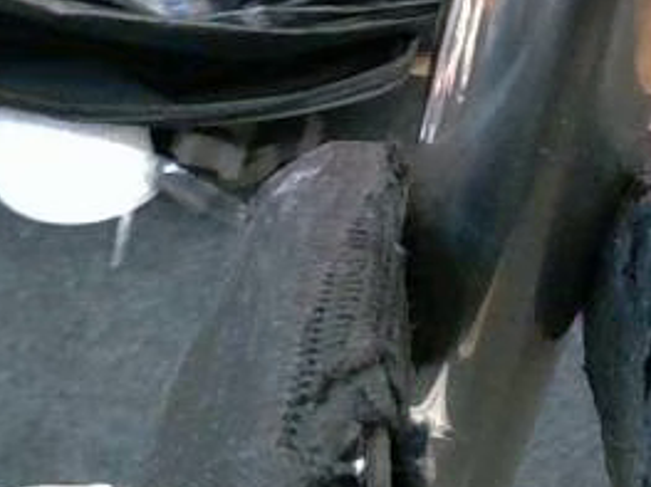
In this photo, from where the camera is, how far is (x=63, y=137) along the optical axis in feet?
1.670

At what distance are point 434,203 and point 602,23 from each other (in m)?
0.021

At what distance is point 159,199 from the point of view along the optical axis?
1.760 ft

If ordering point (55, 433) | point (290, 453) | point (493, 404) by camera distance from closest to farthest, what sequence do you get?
point (290, 453) → point (493, 404) → point (55, 433)

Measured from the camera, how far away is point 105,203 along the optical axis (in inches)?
20.53

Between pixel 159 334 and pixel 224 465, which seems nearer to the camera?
pixel 224 465

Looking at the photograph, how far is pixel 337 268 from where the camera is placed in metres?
0.071

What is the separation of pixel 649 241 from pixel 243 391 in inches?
1.25

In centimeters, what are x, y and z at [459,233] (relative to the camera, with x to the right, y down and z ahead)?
(1.1, -0.1, 8.0)

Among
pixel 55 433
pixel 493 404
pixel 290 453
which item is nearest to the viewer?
pixel 290 453

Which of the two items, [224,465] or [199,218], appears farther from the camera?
[199,218]

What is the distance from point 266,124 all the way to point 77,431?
0.172m

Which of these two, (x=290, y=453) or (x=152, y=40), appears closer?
(x=290, y=453)

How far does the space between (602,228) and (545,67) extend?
0.016m

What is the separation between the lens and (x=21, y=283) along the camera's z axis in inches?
19.77

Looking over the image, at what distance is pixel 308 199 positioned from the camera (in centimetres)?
8.3

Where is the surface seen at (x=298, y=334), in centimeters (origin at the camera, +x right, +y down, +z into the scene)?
(-0.2, 0.6, 6.6)

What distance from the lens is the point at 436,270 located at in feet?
0.276

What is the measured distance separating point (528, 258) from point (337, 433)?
27 millimetres

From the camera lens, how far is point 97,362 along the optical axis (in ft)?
1.556

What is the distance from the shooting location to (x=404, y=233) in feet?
0.272

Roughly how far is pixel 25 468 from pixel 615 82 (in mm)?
409

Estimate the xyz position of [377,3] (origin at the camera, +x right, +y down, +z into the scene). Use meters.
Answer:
(0.025, -0.117, 0.481)
